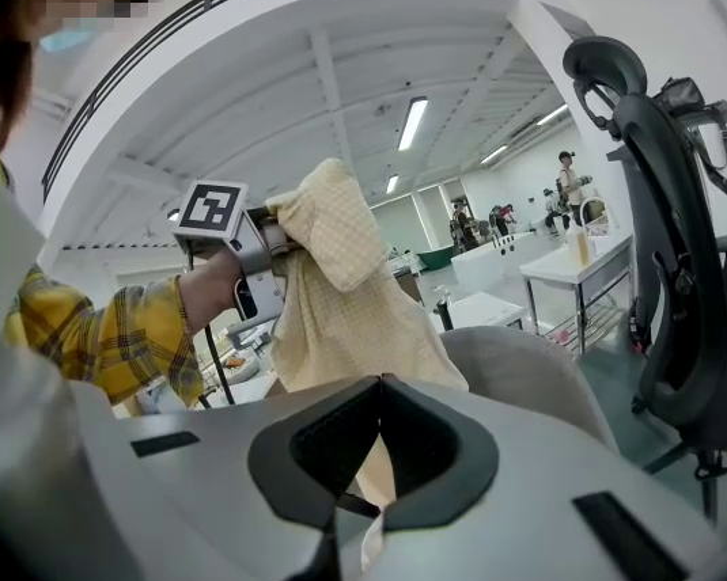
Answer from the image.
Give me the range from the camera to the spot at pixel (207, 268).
About 0.19 m from the camera.

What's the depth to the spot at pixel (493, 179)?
I'd say 4.27 m.

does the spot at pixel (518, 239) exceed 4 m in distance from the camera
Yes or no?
no

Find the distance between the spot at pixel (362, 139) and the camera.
2.57 m, roughly.

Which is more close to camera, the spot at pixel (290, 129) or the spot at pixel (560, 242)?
The spot at pixel (290, 129), by the look of it.

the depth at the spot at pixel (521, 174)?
About 4.01 m.

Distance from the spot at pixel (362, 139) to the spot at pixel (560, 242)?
Looks like 4.41 m.

